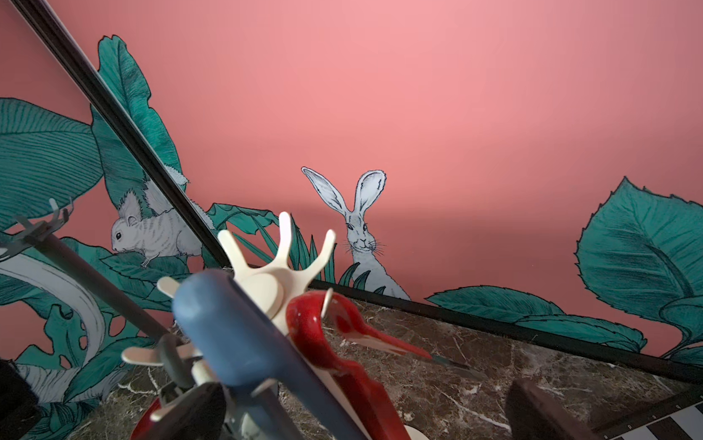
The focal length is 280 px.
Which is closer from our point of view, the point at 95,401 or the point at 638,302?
the point at 638,302

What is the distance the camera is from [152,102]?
2.020ft

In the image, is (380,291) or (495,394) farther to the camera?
(380,291)

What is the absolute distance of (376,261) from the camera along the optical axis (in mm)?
591

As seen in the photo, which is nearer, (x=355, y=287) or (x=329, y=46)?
(x=329, y=46)

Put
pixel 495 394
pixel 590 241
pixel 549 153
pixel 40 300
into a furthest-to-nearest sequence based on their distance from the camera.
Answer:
pixel 40 300
pixel 495 394
pixel 590 241
pixel 549 153

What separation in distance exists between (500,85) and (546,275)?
0.278 metres

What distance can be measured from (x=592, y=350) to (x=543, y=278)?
14.2 centimetres

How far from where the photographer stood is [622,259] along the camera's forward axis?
354 millimetres

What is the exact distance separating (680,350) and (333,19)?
2.106 feet

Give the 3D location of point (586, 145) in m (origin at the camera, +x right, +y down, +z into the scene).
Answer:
(0.258, -0.076, 0.304)

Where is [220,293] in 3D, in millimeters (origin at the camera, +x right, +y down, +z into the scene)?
(-34, 18, 75)

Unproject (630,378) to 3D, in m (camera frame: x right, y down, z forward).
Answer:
(0.399, 0.211, 0.380)

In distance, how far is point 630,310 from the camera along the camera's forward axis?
38.7 centimetres

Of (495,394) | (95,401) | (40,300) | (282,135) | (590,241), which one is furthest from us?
(95,401)

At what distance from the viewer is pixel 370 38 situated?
0.348 meters

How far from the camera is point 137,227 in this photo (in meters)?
0.723

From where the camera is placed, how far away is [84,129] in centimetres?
63.3

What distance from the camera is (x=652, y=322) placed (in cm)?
38.2

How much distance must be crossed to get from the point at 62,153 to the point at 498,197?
2.720 feet

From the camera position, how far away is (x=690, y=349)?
0.378 meters

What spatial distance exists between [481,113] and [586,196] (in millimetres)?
158

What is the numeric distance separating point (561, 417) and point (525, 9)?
1.063 ft
